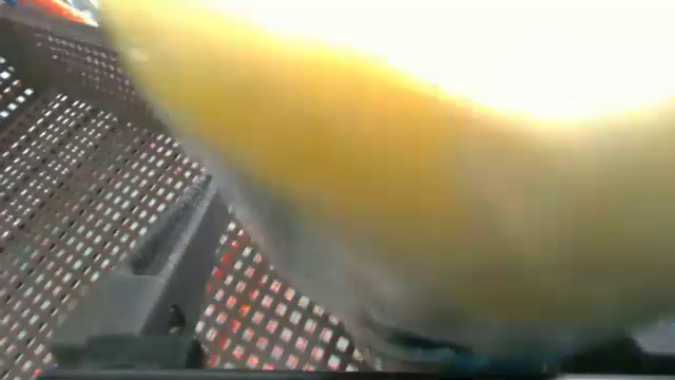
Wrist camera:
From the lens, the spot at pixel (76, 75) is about 32 cm away.
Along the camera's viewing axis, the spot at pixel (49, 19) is 29 cm out.
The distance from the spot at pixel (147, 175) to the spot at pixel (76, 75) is 13 cm.
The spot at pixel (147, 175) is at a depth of 30 cm.
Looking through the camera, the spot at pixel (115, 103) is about 32 cm away.
